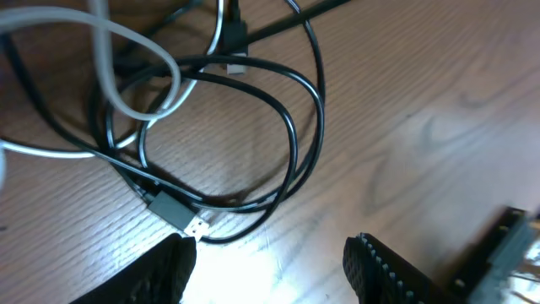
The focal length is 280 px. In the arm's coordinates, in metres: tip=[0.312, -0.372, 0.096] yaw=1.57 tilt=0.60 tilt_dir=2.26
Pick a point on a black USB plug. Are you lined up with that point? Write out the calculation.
Black USB plug: pixel (167, 208)
Where the gripper would land if lowered vertically: (200, 188)
Offset right in the picture ≈ -0.023 m
Offset up in the picture ≈ -0.008 m
Picture right, in the arm's axes = (cos(yaw), sin(yaw)) = (cos(1.57), sin(1.57)) = (0.001, 1.000)
Picture up, in the arm's axes = (-sin(yaw), cos(yaw)) = (-1.000, 0.001)
Move = offset right * picture right + offset up * picture up = -0.023 * (0.001, 1.000) + (-0.008) * (-1.000, 0.001) = (0.008, -0.023) m
New position = tip + move = (0.312, -0.372) + (0.008, -0.023) = (0.320, -0.395) m
Length of the move = sqrt(0.008^2 + (-0.023)^2) = 0.024 m
Lined up (within 0.02 m)? 0.024 >= 0.02, so no
